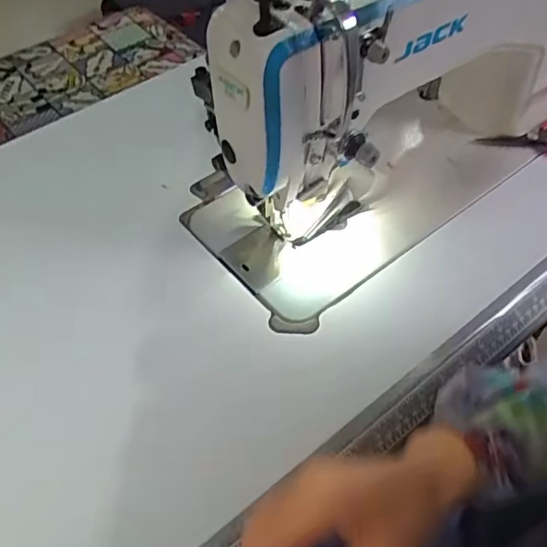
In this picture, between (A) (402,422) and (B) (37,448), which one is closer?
(A) (402,422)

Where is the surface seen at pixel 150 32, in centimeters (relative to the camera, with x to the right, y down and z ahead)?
(-16.9, -33.2, 82.0)

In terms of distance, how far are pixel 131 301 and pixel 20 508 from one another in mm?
213

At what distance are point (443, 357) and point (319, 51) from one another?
0.261 m

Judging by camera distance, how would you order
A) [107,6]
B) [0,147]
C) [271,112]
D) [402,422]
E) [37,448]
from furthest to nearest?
[107,6] > [0,147] > [37,448] > [402,422] > [271,112]

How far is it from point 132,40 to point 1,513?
603 millimetres

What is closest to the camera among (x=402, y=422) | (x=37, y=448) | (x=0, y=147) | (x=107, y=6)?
(x=402, y=422)

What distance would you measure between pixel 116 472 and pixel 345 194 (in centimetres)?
34.1

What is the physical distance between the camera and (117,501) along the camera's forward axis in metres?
0.548

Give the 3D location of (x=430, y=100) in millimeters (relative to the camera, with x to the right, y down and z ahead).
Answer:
(182, -200, 671)

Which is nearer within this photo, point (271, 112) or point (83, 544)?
point (271, 112)

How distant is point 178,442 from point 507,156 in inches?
17.87

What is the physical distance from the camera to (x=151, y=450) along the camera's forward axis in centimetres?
55.0

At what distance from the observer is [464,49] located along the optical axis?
18.71 inches

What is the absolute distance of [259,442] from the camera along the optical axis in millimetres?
567

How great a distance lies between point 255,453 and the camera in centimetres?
56.8

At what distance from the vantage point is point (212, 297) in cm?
52.9

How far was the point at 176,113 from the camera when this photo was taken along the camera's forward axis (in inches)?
28.51

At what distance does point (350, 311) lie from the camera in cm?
52.7

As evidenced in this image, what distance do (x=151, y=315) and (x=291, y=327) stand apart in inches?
4.94

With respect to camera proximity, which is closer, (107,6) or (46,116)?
(46,116)

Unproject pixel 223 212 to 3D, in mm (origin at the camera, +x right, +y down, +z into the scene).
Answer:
(-50, -62, 597)

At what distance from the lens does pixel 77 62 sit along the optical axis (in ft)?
2.539
